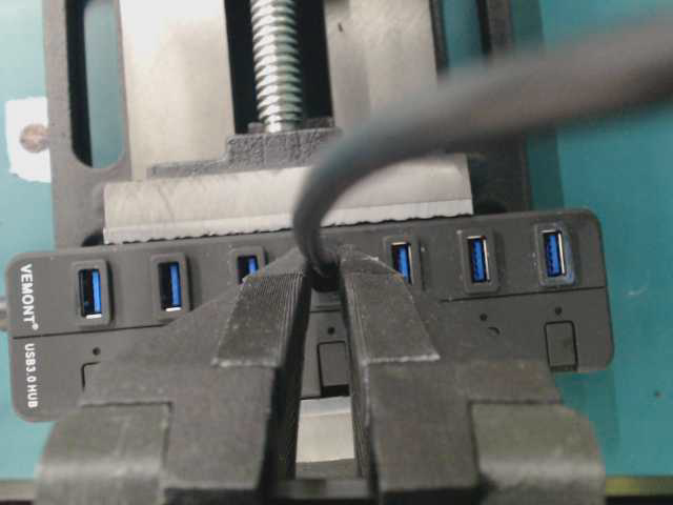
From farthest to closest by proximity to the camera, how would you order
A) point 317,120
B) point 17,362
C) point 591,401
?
point 591,401
point 317,120
point 17,362

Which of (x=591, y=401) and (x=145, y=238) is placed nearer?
(x=145, y=238)

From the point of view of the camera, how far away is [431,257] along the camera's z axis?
185 millimetres

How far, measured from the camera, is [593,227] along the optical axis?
0.615ft

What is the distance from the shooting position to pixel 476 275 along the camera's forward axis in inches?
7.37

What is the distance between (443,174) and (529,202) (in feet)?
0.195

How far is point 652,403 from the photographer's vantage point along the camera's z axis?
239 mm

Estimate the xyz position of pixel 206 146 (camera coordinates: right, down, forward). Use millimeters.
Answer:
(-39, -35, 211)

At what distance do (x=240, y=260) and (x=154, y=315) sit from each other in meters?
0.027

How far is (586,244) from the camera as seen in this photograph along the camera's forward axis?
187 millimetres

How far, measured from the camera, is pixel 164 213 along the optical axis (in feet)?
0.606

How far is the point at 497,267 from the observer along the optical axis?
0.186 metres

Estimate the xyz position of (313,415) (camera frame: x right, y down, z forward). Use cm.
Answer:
(-0.5, 4.1, 18.2)

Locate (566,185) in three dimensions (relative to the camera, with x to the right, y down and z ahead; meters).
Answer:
(0.083, -0.027, 0.243)

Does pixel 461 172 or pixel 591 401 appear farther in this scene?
pixel 591 401

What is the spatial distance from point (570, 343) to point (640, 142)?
9.9 cm

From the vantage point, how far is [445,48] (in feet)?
0.800

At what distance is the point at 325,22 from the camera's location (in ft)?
0.709

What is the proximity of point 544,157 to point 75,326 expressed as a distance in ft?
0.545

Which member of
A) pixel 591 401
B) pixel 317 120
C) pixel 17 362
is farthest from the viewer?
pixel 591 401

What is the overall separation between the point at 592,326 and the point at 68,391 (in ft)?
0.463

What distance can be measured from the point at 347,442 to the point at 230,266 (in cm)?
5.6

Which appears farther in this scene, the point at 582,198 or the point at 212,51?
the point at 582,198
